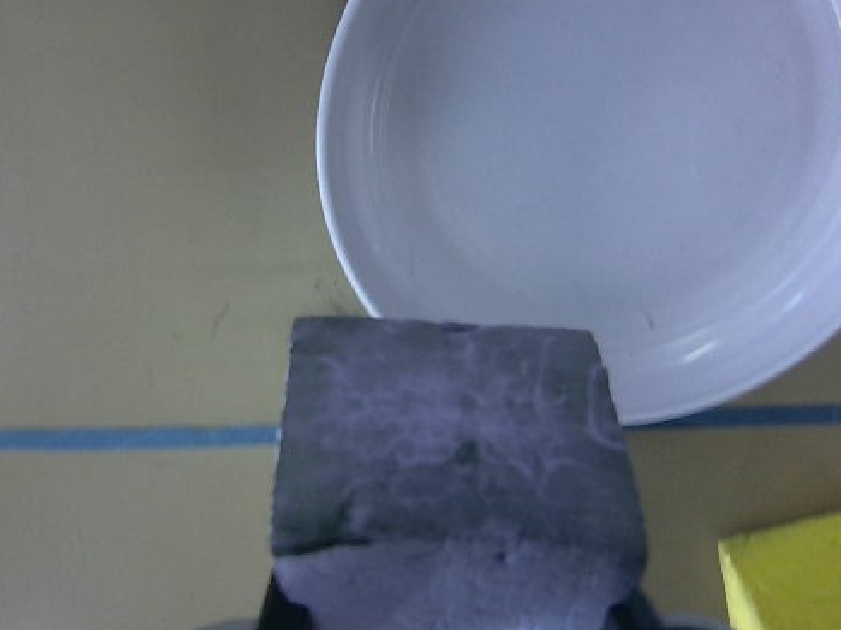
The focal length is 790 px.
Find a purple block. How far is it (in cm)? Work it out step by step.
Pixel: (453, 478)
Endpoints: (273, 508), (641, 508)
Span in pixels = 641 - 273 = 368 px
True span: about 5.3 cm
Distance from the camera = focal length * true span / span in pixels = 790 * 5.3 / 368 = 11.4 cm
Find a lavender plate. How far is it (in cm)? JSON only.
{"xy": [632, 136], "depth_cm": 27.1}
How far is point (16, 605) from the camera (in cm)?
36.7
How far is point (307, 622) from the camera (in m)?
0.12
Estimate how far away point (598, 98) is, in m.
0.27
